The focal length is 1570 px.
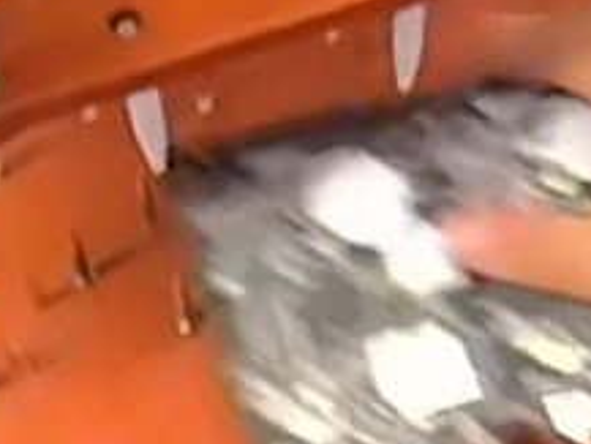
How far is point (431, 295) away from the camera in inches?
13.06

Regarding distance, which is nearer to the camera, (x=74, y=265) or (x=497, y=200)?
(x=497, y=200)

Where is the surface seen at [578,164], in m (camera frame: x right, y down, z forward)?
(0.064, -0.013, 0.350)

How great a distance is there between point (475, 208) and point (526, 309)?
25 millimetres

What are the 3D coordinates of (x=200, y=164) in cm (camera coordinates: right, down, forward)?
(-2.0, -1.2, 33.9)

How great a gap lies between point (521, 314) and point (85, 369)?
114 millimetres

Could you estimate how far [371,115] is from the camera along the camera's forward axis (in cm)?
35.0

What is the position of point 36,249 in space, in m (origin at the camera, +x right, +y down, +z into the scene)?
(-0.065, 0.007, 0.401)

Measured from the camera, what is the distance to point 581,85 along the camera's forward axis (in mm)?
346

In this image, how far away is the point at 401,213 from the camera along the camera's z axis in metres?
0.341

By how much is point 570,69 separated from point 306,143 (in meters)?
0.061

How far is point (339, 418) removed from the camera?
321 mm

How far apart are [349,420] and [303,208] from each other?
48 millimetres

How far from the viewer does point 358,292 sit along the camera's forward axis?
0.332 meters

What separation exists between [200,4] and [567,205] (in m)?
0.106

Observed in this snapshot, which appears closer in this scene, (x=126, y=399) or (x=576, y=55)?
(x=576, y=55)

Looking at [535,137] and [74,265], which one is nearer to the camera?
[535,137]

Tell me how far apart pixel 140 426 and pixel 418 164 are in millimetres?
96

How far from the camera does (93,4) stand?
28.7 centimetres

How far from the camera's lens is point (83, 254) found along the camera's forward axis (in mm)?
399

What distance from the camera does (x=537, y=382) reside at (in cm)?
32.9
